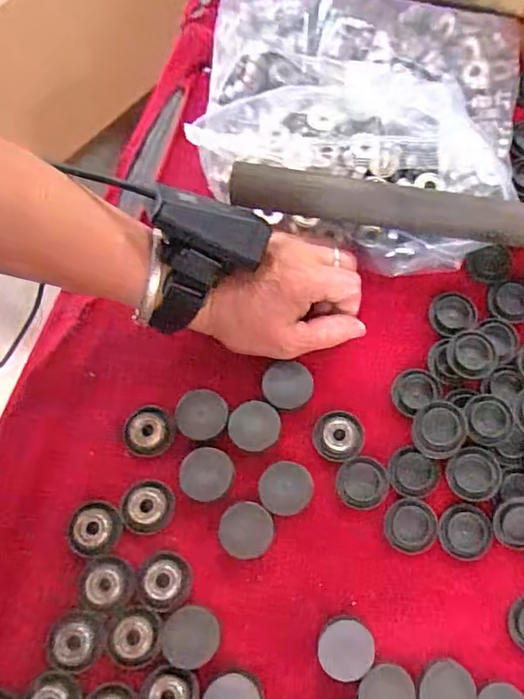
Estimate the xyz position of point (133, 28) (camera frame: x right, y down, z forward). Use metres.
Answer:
(-0.296, -0.777, 1.448)

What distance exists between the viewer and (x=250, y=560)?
332 millimetres

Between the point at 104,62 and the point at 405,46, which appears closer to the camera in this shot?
the point at 405,46

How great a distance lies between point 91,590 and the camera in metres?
0.338

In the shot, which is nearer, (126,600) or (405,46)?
(126,600)

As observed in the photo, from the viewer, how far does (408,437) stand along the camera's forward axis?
1.127 feet

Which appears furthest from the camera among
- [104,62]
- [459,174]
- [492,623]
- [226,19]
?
[104,62]

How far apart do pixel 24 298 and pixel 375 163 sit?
0.904 m

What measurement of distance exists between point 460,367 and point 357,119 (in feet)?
0.596

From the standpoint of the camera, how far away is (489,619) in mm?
305

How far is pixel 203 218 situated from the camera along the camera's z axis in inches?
12.86

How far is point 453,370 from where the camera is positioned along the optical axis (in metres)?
0.354

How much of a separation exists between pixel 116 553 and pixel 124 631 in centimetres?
4.4

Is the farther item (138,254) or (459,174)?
(459,174)

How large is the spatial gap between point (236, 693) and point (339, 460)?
0.473 feet

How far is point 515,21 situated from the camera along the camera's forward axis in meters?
0.430

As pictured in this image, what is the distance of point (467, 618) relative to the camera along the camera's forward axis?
0.306 metres

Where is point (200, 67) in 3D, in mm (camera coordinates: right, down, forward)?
(-45, -225, 467)

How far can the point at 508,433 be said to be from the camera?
0.331m

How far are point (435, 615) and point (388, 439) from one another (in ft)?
0.357

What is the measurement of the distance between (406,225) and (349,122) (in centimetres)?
8.1

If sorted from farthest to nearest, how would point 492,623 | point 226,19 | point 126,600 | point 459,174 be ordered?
point 226,19, point 459,174, point 126,600, point 492,623

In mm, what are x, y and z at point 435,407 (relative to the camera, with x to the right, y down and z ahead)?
(111, 38, 331)
